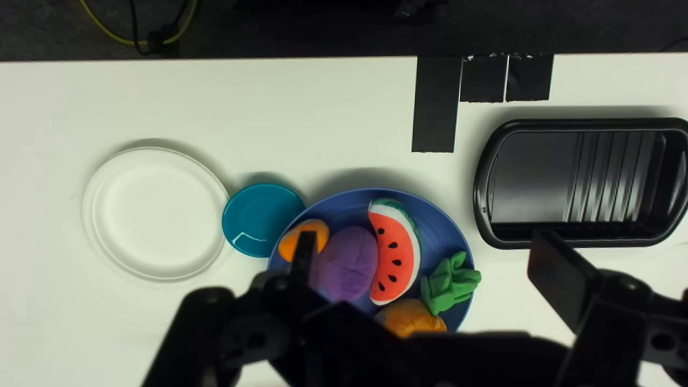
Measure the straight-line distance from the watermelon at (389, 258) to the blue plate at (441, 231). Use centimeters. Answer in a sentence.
The vector from the watermelon at (389, 258) to the blue plate at (441, 231) has a length of 7.9 cm.
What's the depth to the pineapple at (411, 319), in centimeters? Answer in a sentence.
The pineapple at (411, 319) is at a depth of 45.8 cm.
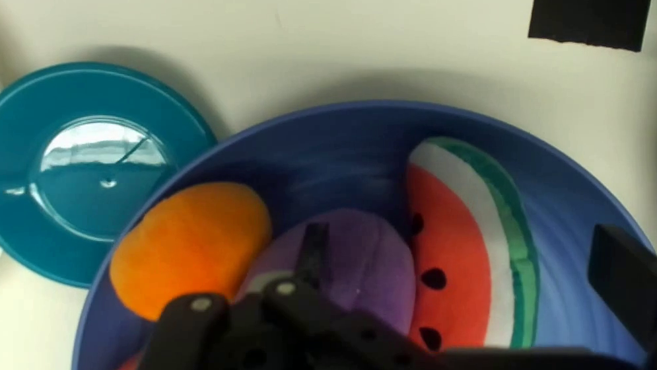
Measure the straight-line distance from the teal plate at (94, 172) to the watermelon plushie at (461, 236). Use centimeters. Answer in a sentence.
The vector from the teal plate at (94, 172) to the watermelon plushie at (461, 236) has a length of 15.6 cm.
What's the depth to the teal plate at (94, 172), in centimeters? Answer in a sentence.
The teal plate at (94, 172) is at a depth of 21.5 cm.
